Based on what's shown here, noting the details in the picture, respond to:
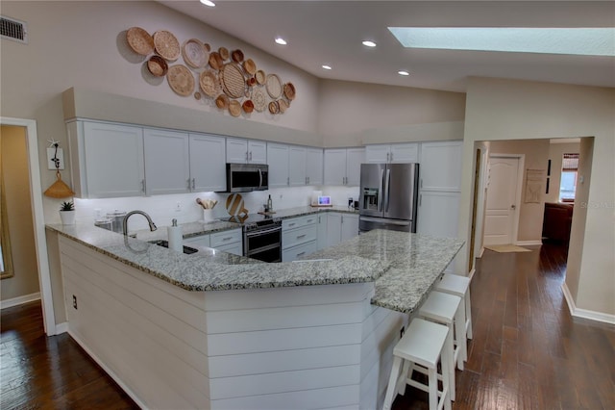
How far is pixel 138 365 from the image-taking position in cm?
206

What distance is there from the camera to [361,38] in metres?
3.01

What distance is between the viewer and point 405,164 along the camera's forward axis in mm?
4656

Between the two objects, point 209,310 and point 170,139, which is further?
point 170,139

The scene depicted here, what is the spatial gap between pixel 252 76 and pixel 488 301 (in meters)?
4.82

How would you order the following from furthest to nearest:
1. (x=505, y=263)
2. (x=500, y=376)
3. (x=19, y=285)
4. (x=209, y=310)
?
(x=505, y=263), (x=19, y=285), (x=500, y=376), (x=209, y=310)

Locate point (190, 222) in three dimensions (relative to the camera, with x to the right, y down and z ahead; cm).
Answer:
(-160, 24, 405)

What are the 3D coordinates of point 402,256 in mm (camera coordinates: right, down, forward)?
(779, 423, 2432)

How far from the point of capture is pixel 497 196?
687 centimetres

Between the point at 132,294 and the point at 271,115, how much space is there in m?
4.02

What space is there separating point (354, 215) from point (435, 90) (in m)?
2.62

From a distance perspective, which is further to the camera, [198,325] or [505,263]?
[505,263]

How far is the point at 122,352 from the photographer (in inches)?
87.8

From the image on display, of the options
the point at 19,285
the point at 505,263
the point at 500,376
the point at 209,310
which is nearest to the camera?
the point at 209,310

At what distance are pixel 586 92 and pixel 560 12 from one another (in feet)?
7.00

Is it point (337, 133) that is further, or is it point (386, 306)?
point (337, 133)

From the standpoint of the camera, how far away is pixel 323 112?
21.1 feet

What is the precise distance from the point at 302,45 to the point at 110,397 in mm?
4234

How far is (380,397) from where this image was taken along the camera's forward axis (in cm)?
193

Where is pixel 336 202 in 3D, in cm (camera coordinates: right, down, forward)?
(63, -5, 631)

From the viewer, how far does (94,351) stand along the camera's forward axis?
2656 mm

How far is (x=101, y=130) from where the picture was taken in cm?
295

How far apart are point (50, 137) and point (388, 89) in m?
5.18
